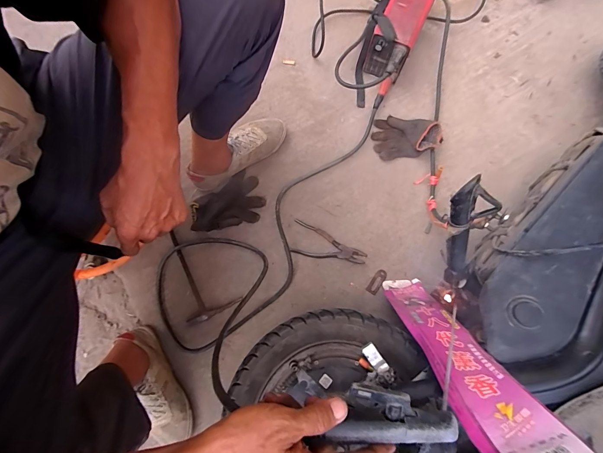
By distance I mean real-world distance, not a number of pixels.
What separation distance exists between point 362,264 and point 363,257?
0.62 inches

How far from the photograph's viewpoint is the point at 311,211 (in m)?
0.788

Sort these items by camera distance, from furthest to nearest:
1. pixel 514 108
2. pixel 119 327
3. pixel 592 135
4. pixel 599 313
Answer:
pixel 514 108
pixel 119 327
pixel 592 135
pixel 599 313

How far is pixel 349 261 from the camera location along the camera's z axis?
2.479 feet

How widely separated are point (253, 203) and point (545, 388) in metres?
0.639

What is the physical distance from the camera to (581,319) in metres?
0.426

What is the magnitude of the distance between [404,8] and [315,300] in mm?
730

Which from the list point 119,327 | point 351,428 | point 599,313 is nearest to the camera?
point 351,428

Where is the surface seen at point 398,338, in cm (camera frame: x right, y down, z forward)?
(16.0, 18.6, 51.4)

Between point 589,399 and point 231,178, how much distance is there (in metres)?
0.757

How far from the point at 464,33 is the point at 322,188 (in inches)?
24.67

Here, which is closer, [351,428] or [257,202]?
[351,428]

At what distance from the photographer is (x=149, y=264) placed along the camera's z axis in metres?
0.752

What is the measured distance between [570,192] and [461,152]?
0.341 m

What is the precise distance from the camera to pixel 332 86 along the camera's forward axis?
0.859m

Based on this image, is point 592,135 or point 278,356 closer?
point 278,356

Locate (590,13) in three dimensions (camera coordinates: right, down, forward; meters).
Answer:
(0.847, -0.624, 0.913)

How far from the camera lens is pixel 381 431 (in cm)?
28.5

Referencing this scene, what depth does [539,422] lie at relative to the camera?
12.13 inches

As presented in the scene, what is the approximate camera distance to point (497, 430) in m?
0.320

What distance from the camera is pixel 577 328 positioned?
422mm

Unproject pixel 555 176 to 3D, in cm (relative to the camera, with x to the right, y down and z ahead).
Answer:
(49.5, -9.8, 60.6)
